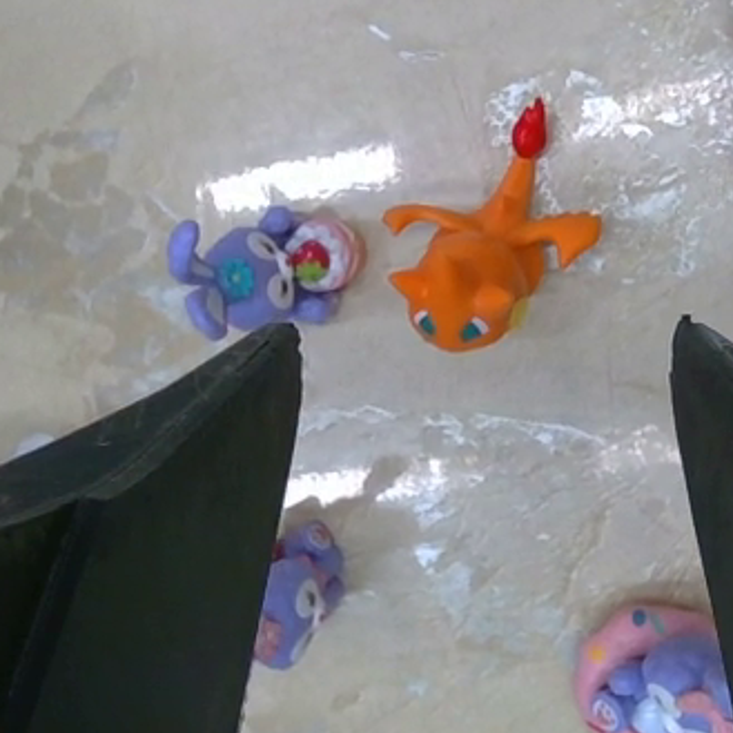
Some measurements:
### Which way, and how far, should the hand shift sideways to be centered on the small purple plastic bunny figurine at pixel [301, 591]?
left 0.065 meters

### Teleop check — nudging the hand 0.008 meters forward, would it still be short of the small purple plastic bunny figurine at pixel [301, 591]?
yes

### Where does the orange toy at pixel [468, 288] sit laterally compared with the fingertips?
left 0.005 meters

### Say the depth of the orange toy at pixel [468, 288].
0.268 meters

